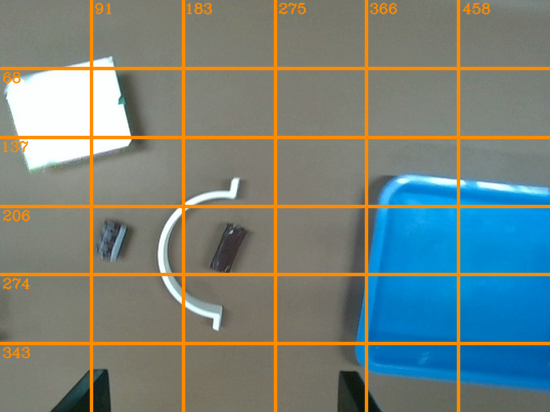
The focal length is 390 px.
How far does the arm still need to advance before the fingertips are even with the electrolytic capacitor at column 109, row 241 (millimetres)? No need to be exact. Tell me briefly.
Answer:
332 mm forward.
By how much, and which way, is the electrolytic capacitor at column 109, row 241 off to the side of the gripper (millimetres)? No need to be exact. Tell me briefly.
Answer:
165 mm to the left or so.
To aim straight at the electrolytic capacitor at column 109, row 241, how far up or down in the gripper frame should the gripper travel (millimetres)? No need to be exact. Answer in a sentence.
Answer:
Nudge it 38 mm up.
